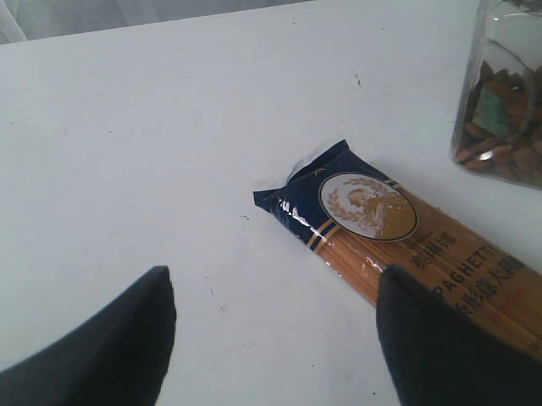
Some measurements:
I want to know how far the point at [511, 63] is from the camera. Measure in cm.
approx. 26.4 centimeters
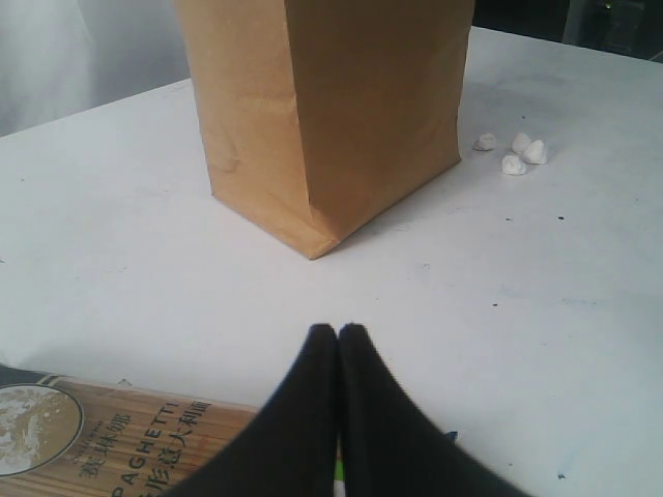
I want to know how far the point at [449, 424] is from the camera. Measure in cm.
approx. 28.0 centimeters
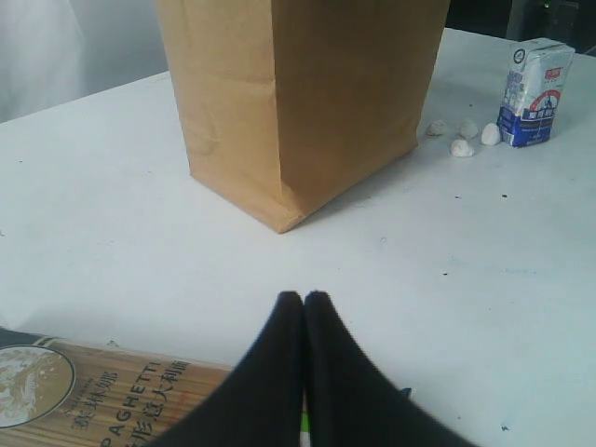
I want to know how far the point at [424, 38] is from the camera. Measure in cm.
approx. 40.8 centimeters
